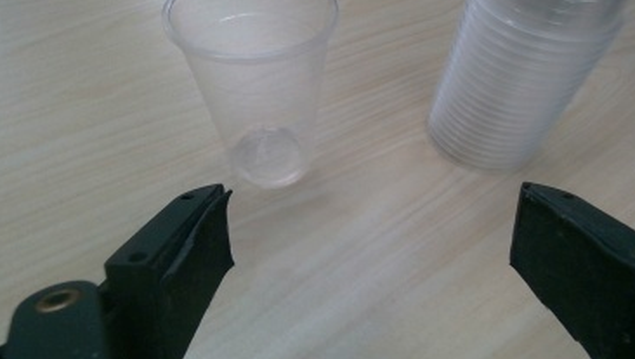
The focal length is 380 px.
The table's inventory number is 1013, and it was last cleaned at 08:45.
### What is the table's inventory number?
The table's inventory number is 1013.

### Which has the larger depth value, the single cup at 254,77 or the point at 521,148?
The point at 521,148.

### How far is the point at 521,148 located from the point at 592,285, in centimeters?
15.9 centimeters.

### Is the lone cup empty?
Yes, it looks empty.

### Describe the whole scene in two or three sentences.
A clear plastic cup stands on a pale wood-grain surface, with a stack of similar clear cups to its right. Two dark gripper fingers reach in from the lower left and right edges of the photo.

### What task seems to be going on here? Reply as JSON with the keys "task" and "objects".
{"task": "probably stacking or unstacking cups", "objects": ["single clear cup", "stack of clear cups"]}

